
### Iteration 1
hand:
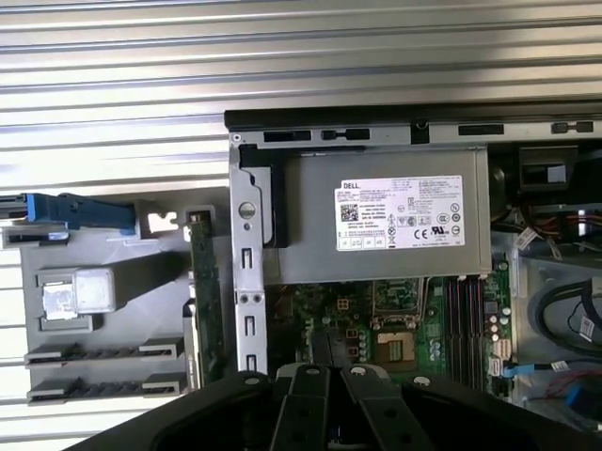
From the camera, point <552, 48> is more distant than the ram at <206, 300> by five centimetres.

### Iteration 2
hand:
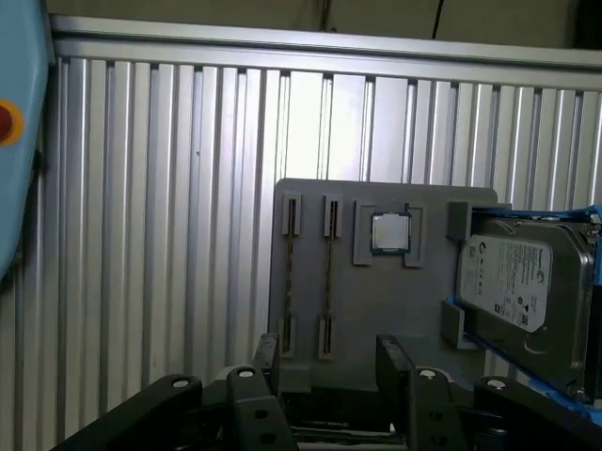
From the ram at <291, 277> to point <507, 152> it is twenty-three centimetres.
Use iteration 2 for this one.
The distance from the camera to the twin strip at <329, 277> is thirty-four centimetres.
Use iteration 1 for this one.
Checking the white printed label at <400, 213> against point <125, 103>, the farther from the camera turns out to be point <125, 103>.
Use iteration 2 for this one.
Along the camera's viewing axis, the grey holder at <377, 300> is thirty-four centimetres out.
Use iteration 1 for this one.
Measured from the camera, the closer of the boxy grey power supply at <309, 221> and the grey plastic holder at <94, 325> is the boxy grey power supply.
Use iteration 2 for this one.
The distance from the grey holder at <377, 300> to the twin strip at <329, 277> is five centimetres.
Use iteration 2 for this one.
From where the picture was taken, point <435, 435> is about eight centimetres away.
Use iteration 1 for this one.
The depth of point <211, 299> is thirty-three centimetres.
